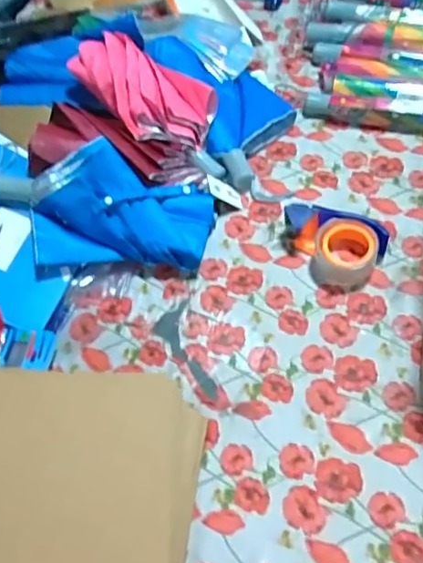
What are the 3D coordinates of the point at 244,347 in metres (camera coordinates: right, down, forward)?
(0.045, 0.089, 0.727)

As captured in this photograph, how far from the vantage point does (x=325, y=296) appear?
75.1 centimetres

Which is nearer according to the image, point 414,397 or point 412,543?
point 412,543

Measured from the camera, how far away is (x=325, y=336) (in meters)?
0.721

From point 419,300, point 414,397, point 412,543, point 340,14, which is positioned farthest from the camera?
point 340,14

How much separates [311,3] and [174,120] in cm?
49.0

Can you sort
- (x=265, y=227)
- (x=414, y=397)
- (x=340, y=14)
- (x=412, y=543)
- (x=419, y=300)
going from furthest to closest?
(x=340, y=14)
(x=265, y=227)
(x=419, y=300)
(x=414, y=397)
(x=412, y=543)

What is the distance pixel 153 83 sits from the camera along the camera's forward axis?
0.835m

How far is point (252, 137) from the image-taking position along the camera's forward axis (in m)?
0.871

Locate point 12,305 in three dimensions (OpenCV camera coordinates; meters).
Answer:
(-0.285, 0.034, 0.747)

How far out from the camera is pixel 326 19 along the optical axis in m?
0.978

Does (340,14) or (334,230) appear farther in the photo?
(340,14)

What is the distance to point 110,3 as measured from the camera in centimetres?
121.9

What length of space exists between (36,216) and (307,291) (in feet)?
1.349

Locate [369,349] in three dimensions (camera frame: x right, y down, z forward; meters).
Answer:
(0.206, 0.087, 0.704)

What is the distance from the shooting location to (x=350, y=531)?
0.606 metres

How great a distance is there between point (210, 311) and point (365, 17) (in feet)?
2.059

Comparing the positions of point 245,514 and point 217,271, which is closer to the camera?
point 245,514

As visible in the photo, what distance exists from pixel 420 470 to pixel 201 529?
25.9 cm

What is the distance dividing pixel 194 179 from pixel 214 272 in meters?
0.150

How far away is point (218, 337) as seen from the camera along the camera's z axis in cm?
73.2

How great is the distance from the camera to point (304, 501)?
2.053 feet

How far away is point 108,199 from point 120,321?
0.578 feet
